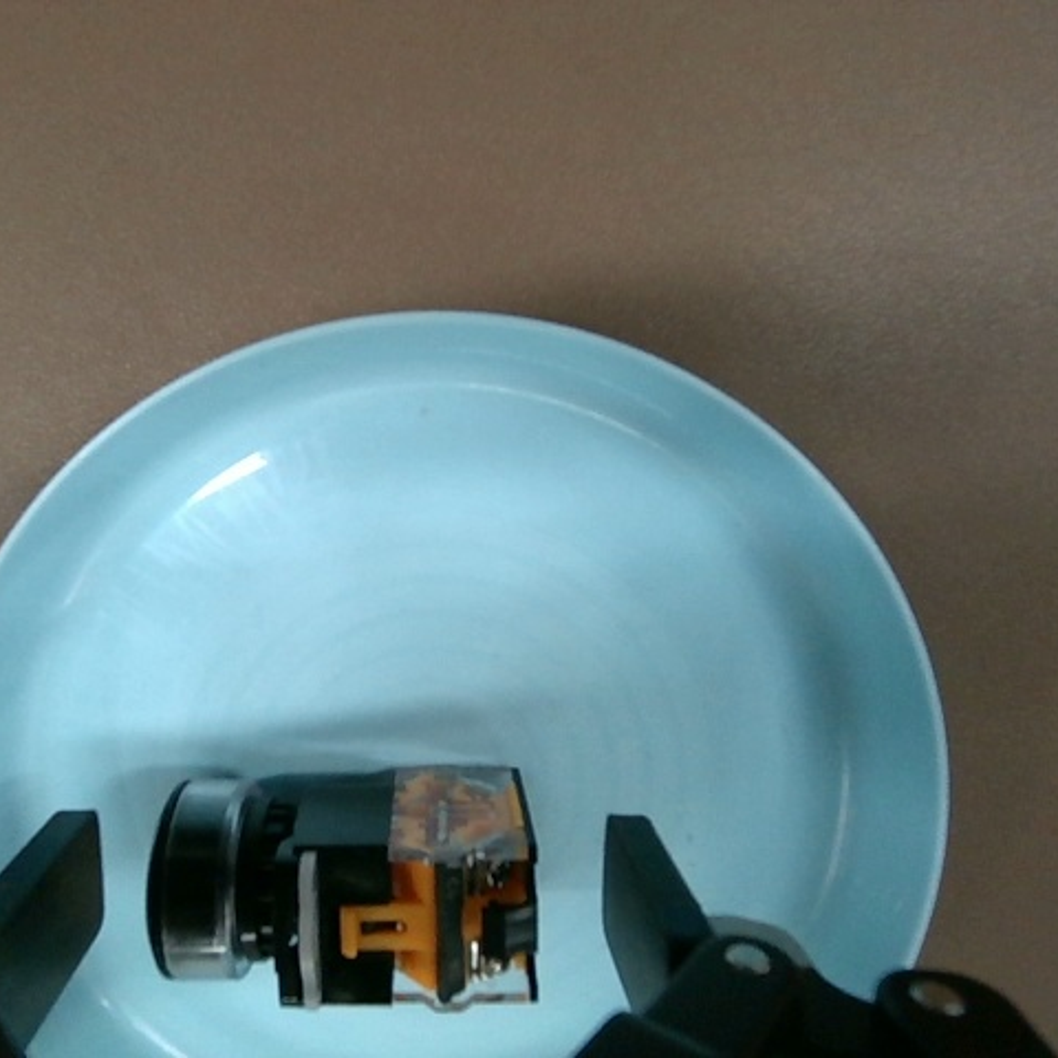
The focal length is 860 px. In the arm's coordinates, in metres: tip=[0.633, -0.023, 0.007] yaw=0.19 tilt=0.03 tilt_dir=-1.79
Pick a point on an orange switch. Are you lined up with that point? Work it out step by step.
Orange switch: at (349, 887)
Where the gripper would land: (352, 861)
Error right in the picture: about 0.001 m
Error up in the picture: about 0.006 m (measured parallel to the ground, though from here the point appears below the landing spot)
Picture right, in the arm's axes = (cos(yaw), sin(yaw)) = (cos(0.19), sin(0.19)) = (0.982, 0.189)
Picture up, in the arm's axes = (-sin(yaw), cos(yaw)) = (-0.189, 0.982)
Move = error right * picture right + error up * picture up = 0.001 * (0.982, 0.189) + 0.006 * (-0.189, 0.982) = (0.000, 0.006) m
Goal = tip + move = (0.633, -0.023) + (0.000, 0.006) = (0.633, -0.017) m
Length of the move = sqrt(0.000^2 + 0.006^2) = 0.006 m
Lined up (within 0.02 m)? 0.006 < 0.02, so yes
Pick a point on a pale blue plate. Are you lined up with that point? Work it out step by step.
Pale blue plate: at (441, 552)
Where the gripper would land: (352, 861)
Error right in the picture: about 0.018 m
Error up in the picture: about 0.059 m
Picture right, in the arm's axes = (cos(yaw), sin(yaw)) = (cos(0.19), sin(0.19)) = (0.982, 0.189)
Picture up, in the arm's axes = (-sin(yaw), cos(yaw)) = (-0.189, 0.982)
Move = error right * picture right + error up * picture up = 0.018 * (0.982, 0.189) + 0.059 * (-0.189, 0.982) = (0.007, 0.061) m
Goal = tip + move = (0.633, -0.023) + (0.007, 0.061) = (0.640, 0.038) m
Length of the move = sqrt(0.007^2 + 0.061^2) = 0.061 m
Lined up (within 0.02 m)? 0.061 >= 0.02, so no
